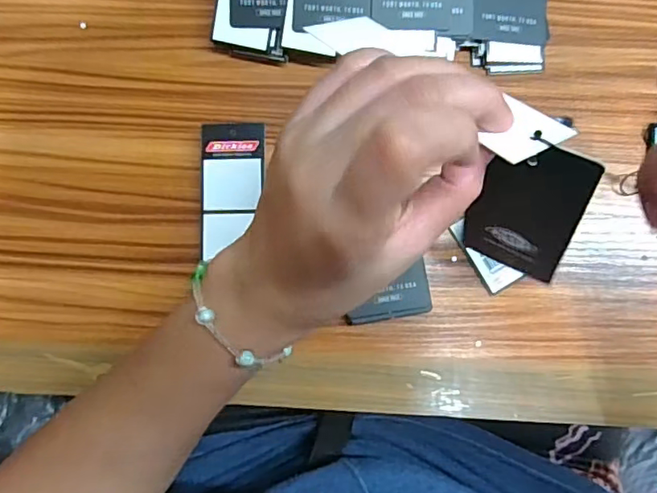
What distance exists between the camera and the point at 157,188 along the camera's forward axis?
1.149 feet

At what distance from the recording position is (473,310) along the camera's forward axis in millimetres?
338

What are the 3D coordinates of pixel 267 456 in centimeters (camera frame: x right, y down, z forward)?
(-4.3, 15.2, 41.1)

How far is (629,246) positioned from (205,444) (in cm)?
32.8

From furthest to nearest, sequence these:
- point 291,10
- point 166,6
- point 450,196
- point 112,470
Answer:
point 166,6 → point 291,10 → point 112,470 → point 450,196

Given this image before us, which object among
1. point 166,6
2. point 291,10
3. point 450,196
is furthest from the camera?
point 166,6

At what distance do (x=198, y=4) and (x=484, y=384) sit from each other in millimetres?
309

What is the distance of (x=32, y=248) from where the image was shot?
0.348m

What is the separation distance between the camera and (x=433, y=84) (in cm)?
16.0

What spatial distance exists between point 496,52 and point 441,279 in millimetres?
149

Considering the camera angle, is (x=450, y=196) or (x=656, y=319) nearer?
(x=450, y=196)

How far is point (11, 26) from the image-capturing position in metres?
0.362

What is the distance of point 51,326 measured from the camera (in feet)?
1.145

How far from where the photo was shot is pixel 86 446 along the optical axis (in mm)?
269

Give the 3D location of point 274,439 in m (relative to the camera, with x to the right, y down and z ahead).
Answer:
(-0.039, 0.142, 0.416)

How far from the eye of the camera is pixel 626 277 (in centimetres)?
33.8

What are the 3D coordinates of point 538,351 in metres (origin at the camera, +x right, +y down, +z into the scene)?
(0.131, 0.064, 0.337)

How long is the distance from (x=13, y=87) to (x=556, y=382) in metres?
0.396

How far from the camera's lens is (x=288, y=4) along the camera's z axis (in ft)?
1.068

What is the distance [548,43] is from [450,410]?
24.5 cm

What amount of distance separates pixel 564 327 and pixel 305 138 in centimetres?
23.9

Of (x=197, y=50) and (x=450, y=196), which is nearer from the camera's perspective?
(x=450, y=196)
